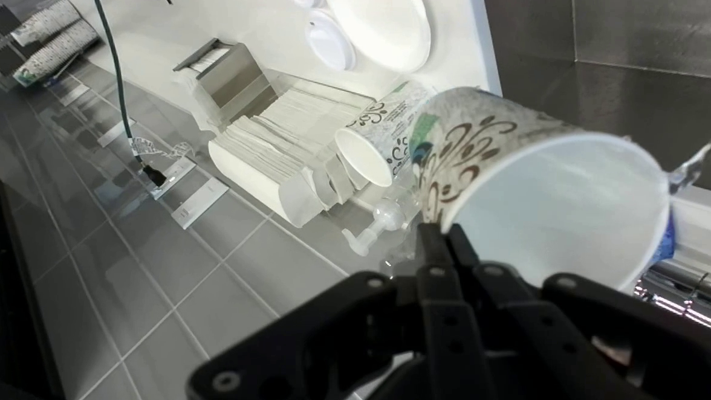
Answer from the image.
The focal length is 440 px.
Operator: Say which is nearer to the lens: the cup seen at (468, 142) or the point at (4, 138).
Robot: The cup seen at (468, 142).
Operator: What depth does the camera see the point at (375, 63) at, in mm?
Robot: 562 mm.
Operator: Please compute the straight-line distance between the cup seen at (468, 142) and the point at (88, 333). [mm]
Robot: 780 mm.
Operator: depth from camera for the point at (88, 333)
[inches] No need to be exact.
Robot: 29 in.
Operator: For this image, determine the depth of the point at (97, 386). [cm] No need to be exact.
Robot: 64 cm.
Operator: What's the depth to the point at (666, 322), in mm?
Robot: 103 mm.
